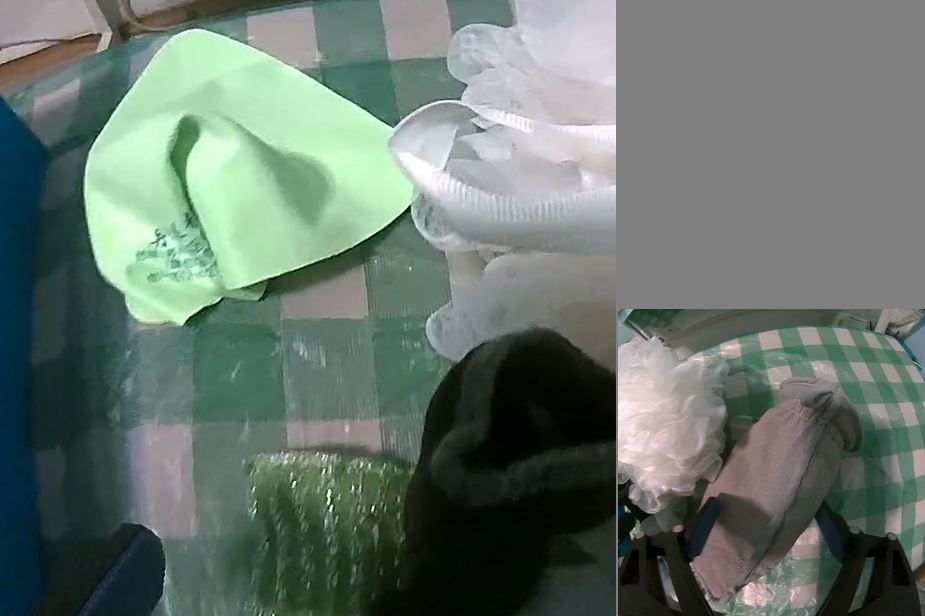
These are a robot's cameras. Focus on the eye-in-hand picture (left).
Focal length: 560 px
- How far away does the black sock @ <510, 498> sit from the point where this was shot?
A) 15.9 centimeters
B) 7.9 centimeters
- B)
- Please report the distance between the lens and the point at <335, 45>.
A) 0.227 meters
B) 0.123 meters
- A)
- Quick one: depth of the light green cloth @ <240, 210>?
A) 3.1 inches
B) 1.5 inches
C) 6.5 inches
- C)
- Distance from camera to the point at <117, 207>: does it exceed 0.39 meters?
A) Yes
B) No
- B)
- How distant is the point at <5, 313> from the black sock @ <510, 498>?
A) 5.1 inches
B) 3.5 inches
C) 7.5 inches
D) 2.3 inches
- C)
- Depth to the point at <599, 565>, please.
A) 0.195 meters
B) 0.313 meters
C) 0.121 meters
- C)
